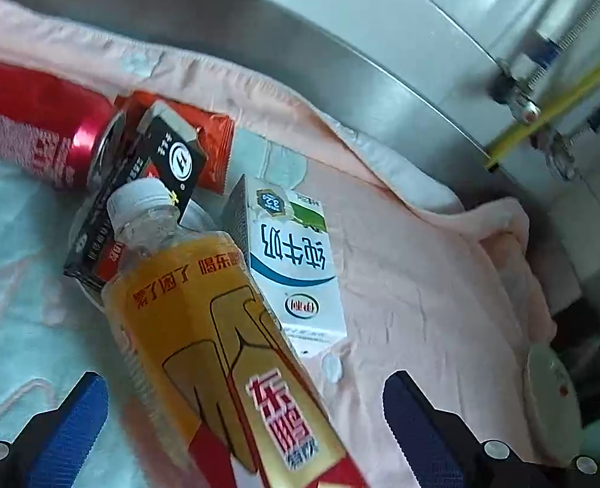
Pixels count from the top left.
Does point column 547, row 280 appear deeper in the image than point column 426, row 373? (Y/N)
Y.
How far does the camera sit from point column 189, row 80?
Approx. 32.3 cm.
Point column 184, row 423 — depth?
Approx. 11.0 cm.
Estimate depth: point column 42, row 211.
Approx. 18.2 cm.
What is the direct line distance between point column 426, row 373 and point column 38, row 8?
Approx. 54.6 cm.
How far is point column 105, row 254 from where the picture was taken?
Approx. 15.3 cm.
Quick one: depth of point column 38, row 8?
Approx. 27.2 cm.
